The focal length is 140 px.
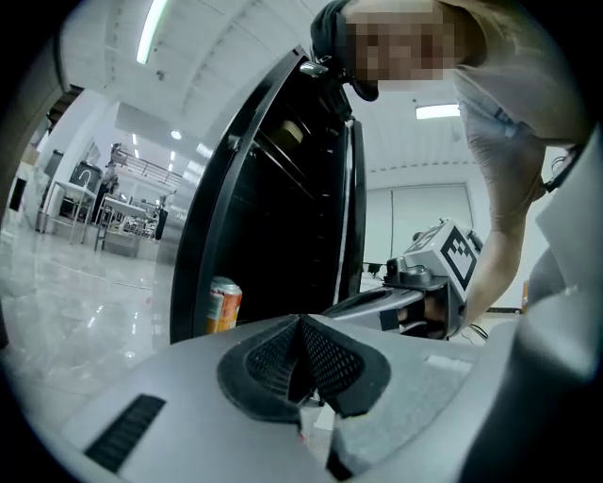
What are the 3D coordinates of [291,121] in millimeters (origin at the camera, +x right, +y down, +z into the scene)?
(-32, -442, 437)

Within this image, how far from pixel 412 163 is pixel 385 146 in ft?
2.498

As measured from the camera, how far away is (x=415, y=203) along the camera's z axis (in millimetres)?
2568

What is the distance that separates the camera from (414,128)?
5.394ft

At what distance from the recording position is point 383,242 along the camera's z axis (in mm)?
2848

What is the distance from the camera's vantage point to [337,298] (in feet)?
1.255

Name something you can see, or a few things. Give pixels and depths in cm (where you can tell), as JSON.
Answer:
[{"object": "fridge door", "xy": [264, 189]}, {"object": "can", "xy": [224, 304], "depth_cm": 18.1}]

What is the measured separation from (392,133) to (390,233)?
1.980 m

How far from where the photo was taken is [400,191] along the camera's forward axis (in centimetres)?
278.8

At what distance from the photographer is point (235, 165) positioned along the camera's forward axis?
13.8 centimetres

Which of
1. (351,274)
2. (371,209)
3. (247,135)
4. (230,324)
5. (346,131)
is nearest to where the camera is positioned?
(247,135)

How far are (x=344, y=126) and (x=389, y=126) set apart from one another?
2.373 meters

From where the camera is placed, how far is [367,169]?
9.732ft

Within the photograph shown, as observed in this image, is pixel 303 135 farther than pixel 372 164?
No

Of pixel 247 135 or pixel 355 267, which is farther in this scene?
pixel 355 267

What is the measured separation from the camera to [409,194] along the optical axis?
8.729 ft

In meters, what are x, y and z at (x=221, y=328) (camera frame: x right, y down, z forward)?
(-0.116, 0.131, 0.177)

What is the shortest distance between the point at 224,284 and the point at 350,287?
0.317 m
